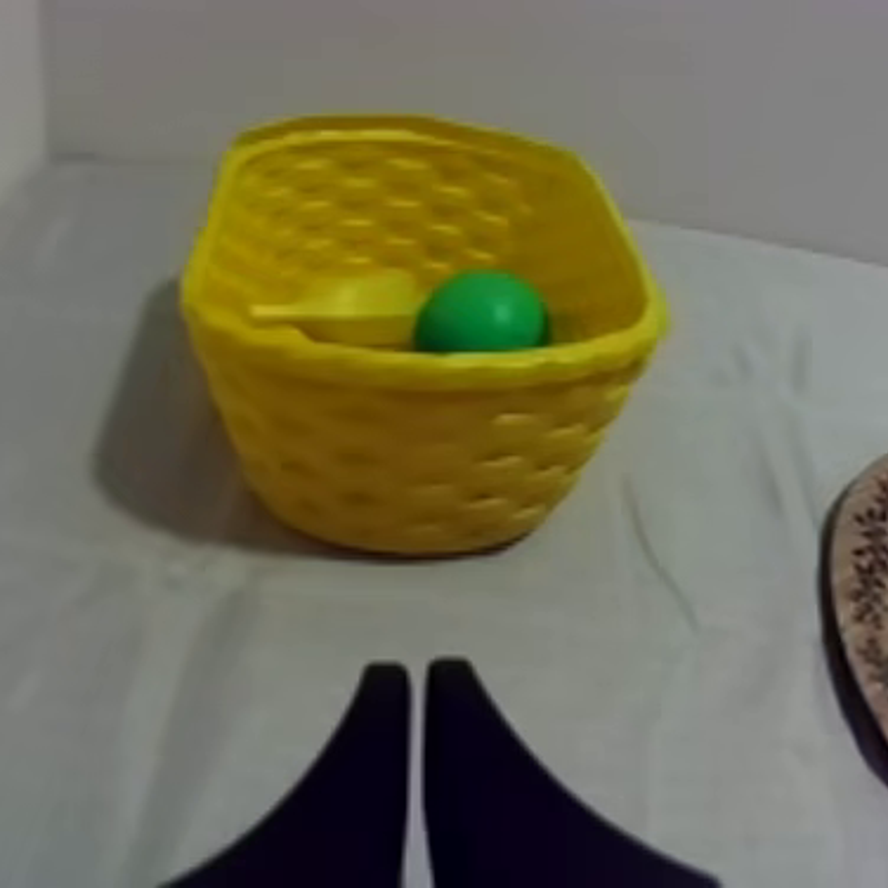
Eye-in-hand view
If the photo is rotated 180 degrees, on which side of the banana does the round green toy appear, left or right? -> Left.
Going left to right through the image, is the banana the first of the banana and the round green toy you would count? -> Yes.
